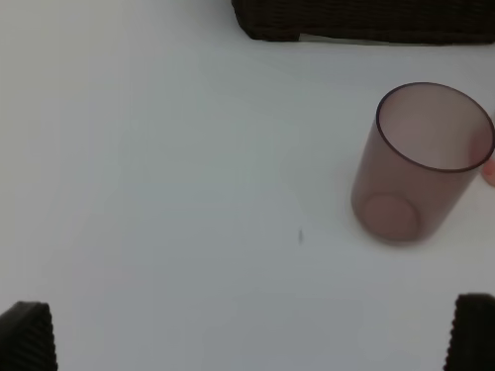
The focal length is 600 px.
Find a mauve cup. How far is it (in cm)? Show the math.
Location: (432, 137)
Edges: (363, 227), (460, 93)
Size in the image = √((460 - 363)² + (227 - 93)²) = 165 px
True size ≈ 11.4 cm
Depth = focal length · true size / size in the image = 600 · 11.4 / 165 = 41.5 cm
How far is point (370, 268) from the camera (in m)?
0.423
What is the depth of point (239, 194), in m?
0.457
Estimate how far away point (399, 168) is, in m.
0.367
